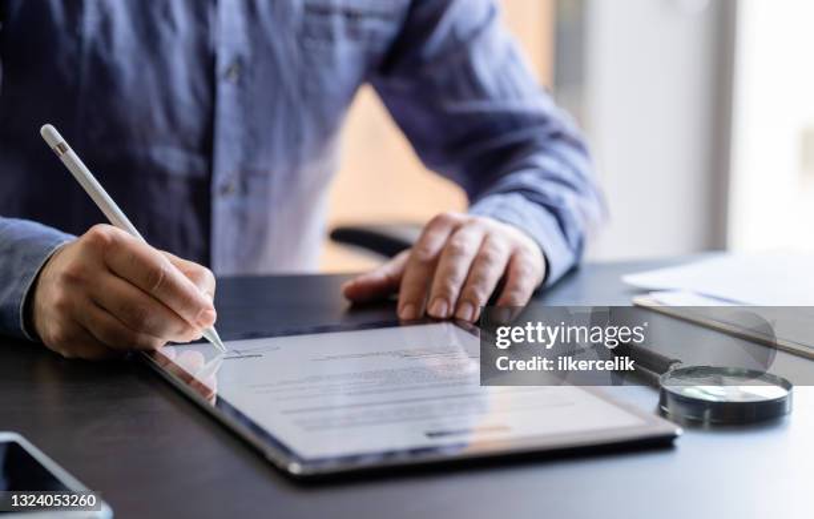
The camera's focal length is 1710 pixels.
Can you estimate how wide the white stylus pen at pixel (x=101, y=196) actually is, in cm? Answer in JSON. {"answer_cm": 0.9}
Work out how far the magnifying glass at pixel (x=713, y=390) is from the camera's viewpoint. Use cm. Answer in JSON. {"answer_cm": 89.8}
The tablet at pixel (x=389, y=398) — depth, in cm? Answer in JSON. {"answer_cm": 88.1}
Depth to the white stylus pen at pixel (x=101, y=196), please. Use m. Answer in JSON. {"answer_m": 1.028}
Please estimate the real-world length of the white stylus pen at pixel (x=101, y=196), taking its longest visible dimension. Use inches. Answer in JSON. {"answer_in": 6.8}
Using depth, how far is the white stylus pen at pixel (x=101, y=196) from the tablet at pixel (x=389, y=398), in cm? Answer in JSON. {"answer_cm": 25.3}
